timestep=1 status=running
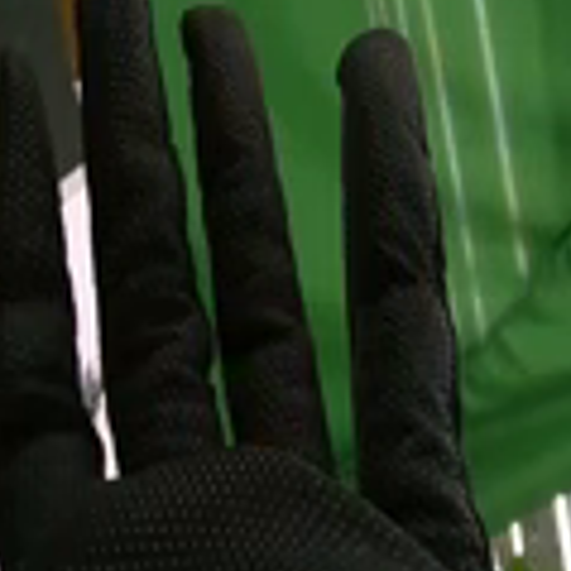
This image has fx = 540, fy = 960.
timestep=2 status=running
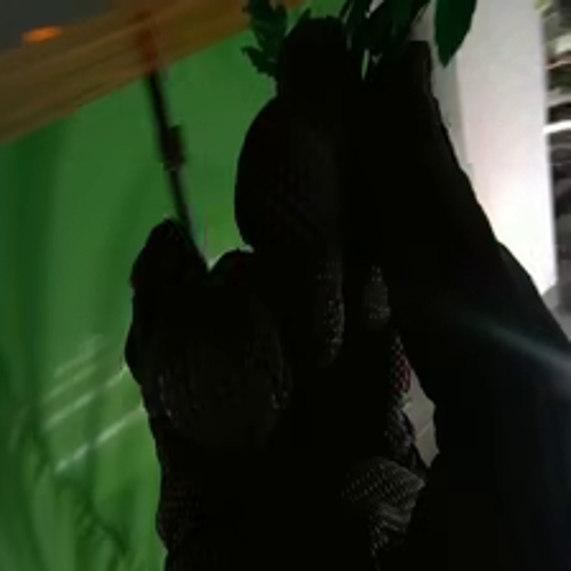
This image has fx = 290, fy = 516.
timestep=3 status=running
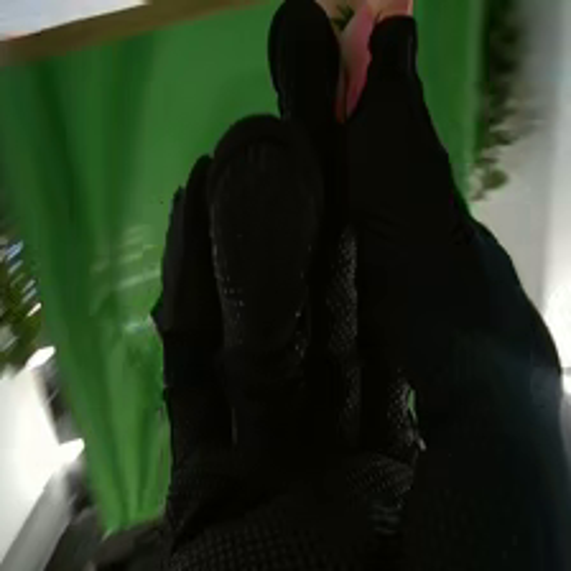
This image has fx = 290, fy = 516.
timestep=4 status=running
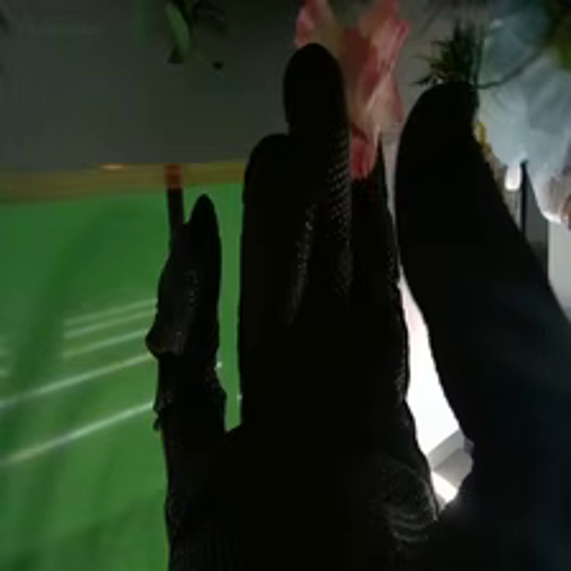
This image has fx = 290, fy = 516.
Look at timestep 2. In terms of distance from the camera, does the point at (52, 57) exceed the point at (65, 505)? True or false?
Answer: false
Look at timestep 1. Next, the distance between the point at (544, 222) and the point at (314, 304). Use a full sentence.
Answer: The Euclidean distance from the point at (544, 222) to the point at (314, 304) measures 56 cm.
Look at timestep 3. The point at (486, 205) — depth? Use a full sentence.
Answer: The image puts the point at (486, 205) at a depth of 244 cm.
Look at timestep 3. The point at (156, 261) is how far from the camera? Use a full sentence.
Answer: The depth of the point at (156, 261) is 120 cm.
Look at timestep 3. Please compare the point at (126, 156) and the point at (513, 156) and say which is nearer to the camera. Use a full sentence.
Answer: In the depth comparison of the point at (126, 156) and the point at (513, 156), the closer one is the point at (126, 156).
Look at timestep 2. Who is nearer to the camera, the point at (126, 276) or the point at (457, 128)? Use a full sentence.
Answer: Of the point at (126, 276) and the point at (457, 128), the lower depth value goes to the point at (126, 276).
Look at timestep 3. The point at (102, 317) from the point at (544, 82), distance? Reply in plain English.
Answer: Straight-line distance, the point at (102, 317) to the point at (544, 82): 299 cm.
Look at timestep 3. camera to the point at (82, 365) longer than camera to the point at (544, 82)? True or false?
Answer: false
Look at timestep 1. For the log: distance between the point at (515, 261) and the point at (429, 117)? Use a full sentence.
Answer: The 3D distance between the point at (515, 261) and the point at (429, 117) comes to 28 cm.
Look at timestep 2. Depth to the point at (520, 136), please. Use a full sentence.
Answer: The point at (520, 136) appears at a camera distance of 229 cm.
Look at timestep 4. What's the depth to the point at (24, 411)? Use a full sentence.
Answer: The camera is separated from the point at (24, 411) by 102 cm.
